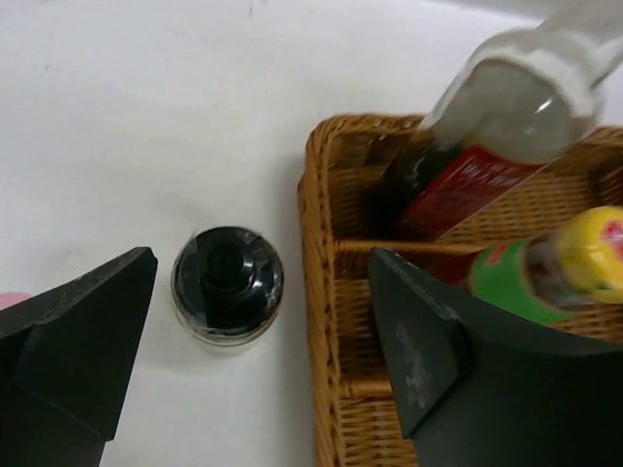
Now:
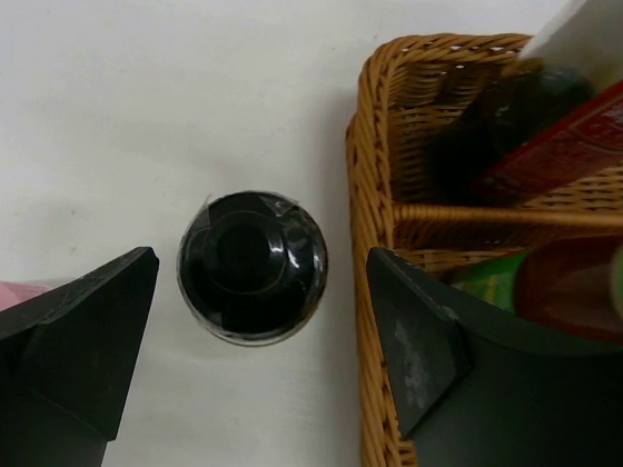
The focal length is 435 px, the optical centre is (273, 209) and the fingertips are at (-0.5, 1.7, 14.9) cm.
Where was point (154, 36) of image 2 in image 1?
[140, 109]
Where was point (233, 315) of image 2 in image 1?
[214, 314]
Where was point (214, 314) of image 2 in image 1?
[200, 313]
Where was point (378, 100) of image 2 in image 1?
[321, 162]
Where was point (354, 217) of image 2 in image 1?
[305, 253]
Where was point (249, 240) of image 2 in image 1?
[230, 254]
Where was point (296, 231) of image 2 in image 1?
[260, 254]
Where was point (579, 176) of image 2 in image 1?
[462, 216]
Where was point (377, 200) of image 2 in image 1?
[321, 237]
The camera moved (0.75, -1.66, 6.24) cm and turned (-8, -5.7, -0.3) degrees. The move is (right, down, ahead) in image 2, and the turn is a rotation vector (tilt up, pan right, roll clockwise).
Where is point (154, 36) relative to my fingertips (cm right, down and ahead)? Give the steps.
Same point in image 1: (140, 109)
Lens distortion: small
Corrected for the turn = (140, 109) rotated by (8, 5.7, 0.3) degrees = (182, 45)
Disparity in x = 182 - 154 = 28 px
Pixels from centre = 182 - 273 = -91 px
Depth = (focal length × move right - pixels from centre × move ahead) / disparity = (435 × 0.75 - (-91) × 6.24) / 28 = (326.25 - (-567.84)) / 28 = 894.09 / 28 = 31.9 cm
Right of the camera = (x - centre x) × depth / focal length = (154 - 273) × 31.9 / 435 = -8.7 cm
Down from the camera = (y - centre y) × depth / focal length = (36 - 209) × 31.9 / 435 = -12.7 cm
From the fingertips = (right, down, depth) - fingertips = (-8.7, -12.7, 31.9) - (-0.5, 1.7, 14.9) = (-8.2, -14.4, 17.0) cm
Is that point where the fingertips would close? no
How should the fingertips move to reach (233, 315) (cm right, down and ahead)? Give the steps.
Same point in image 1: (214, 314)
Lens distortion: small
Corrected for the turn = (214, 314) rotated by (8, 5.7, 0.3) degrees = (258, 251)
Disparity in y = 251 - 315 = -64 px
Pixels from centre = 251 - 209 = 42 px
Depth = (focal length × move down - pixels from centre × move ahead) / disparity = (435 × (-1.66) - 42 × 6.24) / (-64) = (-722.1 - 262.08) / (-64) = -984.18 / (-64) = 15.4 cm
Right of the camera = (x - centre x) × depth / focal length = (233 - 273) × 15.4 / 435 = -1.4 cm
Down from the camera = (y - centre y) × depth / focal length = (315 - 209) × 15.4 / 435 = 3.8 cm
From the fingertips = (right, down, depth) - fingertips = (-1.4, 3.8, 15.4) - (-0.5, 1.7, 14.9) = (-0.9, 2.1, 0.5) cm
Is that point where the fingertips would close? maybe
